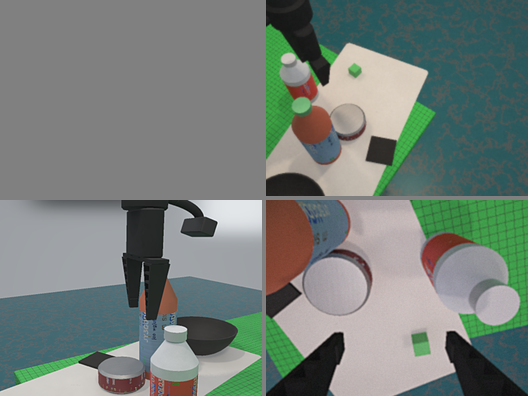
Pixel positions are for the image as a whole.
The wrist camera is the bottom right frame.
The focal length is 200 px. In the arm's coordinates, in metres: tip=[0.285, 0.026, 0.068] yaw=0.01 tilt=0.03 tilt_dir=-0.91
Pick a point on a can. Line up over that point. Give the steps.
Can: pixel (338, 283)
Going straight down, the gripper lands at: (393, 270)
Offset right in the picture ≈ -0.068 m
Offset up in the picture ≈ -0.004 m
Picture right, in the arm's axes = (cos(yaw), sin(yaw)) = (cos(0.01), sin(0.01)) = (1.000, 0.010)
Picture up, in the arm's axes = (-sin(yaw), cos(yaw)) = (-0.010, 1.000)
Move = offset right × picture right + offset up × picture up = -0.068 × (1.000, 0.010) + (-0.004) × (-0.010, 1.000) = (-0.068, -0.005) m
Target = tip + move = (0.285, 0.026) + (-0.068, -0.005) = (0.217, 0.021) m
Length of the move = √((-0.068)² + (-0.005)²) = 0.068 m
Lined up to begin with (within 0.02 m)? 0.068 ≥ 0.02, so no
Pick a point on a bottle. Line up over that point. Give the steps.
Bottle: pixel (469, 278)
Going straight down, the gripper lands at: (393, 270)
Offset right in the picture ≈ 0.056 m
Offset up in the picture ≈ 0.033 m (measured parallel to the ground, though from here the point appears below the landing spot)
Picture right, in the arm's axes = (cos(yaw), sin(yaw)) = (cos(0.01), sin(0.01)) = (1.000, 0.010)
Picture up, in the arm's axes = (-sin(yaw), cos(yaw)) = (-0.010, 1.000)
Move = offset right × picture right + offset up × picture up = 0.056 × (1.000, 0.010) + 0.033 × (-0.010, 1.000) = (0.056, 0.034) m
Target = tip + move = (0.285, 0.026) + (0.056, 0.034) = (0.341, 0.060) m
Length of the move = √(0.056² + 0.034²) = 0.066 m
Lined up to begin with (within 0.02 m)? 0.066 ≥ 0.02, so no
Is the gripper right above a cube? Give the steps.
Cube: pixel (420, 344)
Going straight down, the gripper lands at: (393, 270)
Offset right in the picture ≈ 0.039 m
Offset up in the picture ≈ -0.106 m
Picture right, in the arm's axes = (cos(yaw), sin(yaw)) = (cos(0.01), sin(0.01)) = (1.000, 0.010)
Picture up, in the arm's axes = (-sin(yaw), cos(yaw)) = (-0.010, 1.000)
Move = offset right × picture right + offset up × picture up = 0.039 × (1.000, 0.010) + (-0.106) × (-0.010, 1.000) = (0.040, -0.106) m
Target = tip + move = (0.285, 0.026) + (0.040, -0.106) = (0.325, -0.080) m
Length of the move = √(0.040² + (-0.106)²) = 0.113 m
Lined up (within 0.02 m)? 0.113 ≥ 0.02, so no
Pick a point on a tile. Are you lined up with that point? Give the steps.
Tile: pixel (276, 300)
Going straight down, the gripper lands at: (393, 270)
Offset right in the picture ≈ -0.166 m
Offset up in the picture ≈ -0.040 m
Picture right, in the arm's axes = (cos(yaw), sin(yaw)) = (cos(0.01), sin(0.01)) = (1.000, 0.010)
Picture up, in the arm's axes = (-sin(yaw), cos(yaw)) = (-0.010, 1.000)
Move = offset right × picture right + offset up × picture up = -0.166 × (1.000, 0.010) + (-0.040) × (-0.010, 1.000) = (-0.166, -0.042) m
Target = tip + move = (0.285, 0.026) + (-0.166, -0.042) = (0.119, -0.016) m
Length of the move = √((-0.166)² + (-0.042)²) = 0.171 m
Lined up (within 0.02 m)? 0.171 ≥ 0.02, so no
